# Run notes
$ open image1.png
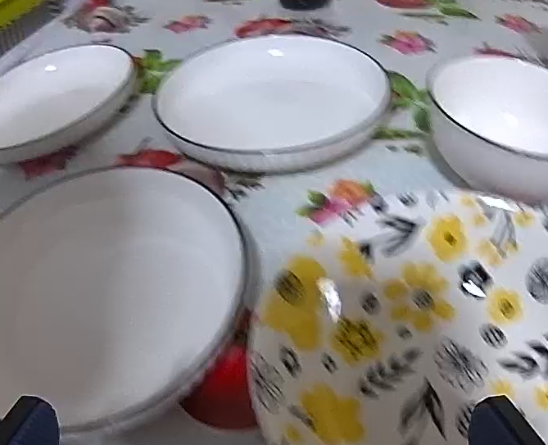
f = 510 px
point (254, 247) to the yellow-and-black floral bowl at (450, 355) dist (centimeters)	12.7
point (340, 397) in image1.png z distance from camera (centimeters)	21.1
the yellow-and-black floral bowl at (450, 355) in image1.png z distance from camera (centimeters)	22.3
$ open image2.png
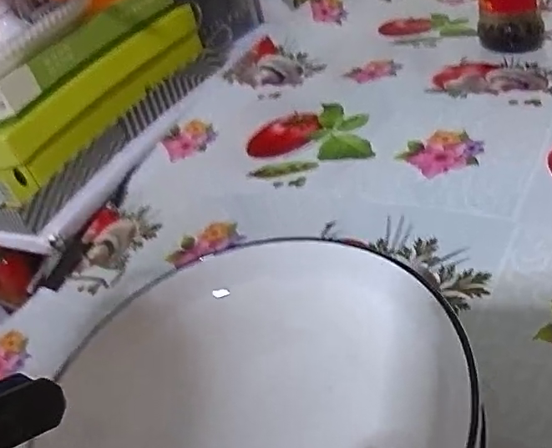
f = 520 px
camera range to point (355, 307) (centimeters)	19.2
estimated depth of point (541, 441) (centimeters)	16.3
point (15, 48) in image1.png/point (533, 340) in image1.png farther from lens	point (15, 48) in image1.png
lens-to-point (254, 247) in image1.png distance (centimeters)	29.2
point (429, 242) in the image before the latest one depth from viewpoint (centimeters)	24.4
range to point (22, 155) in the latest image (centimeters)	47.3
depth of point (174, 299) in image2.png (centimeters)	22.3
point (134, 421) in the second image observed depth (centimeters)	19.4
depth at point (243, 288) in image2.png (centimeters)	21.7
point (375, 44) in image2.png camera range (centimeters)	54.2
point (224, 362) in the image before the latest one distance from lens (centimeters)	24.0
